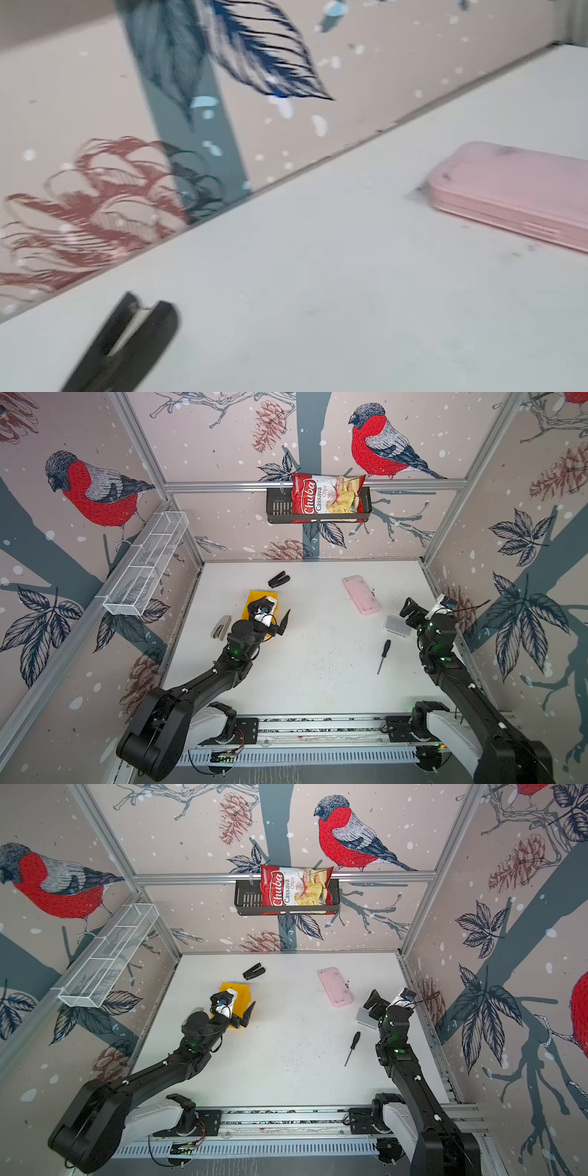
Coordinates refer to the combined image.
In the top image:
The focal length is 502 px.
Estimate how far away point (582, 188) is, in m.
0.414
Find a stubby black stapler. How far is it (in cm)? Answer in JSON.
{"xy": [117, 361], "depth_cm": 37.4}
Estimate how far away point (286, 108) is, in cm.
61.6
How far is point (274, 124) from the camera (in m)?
0.614
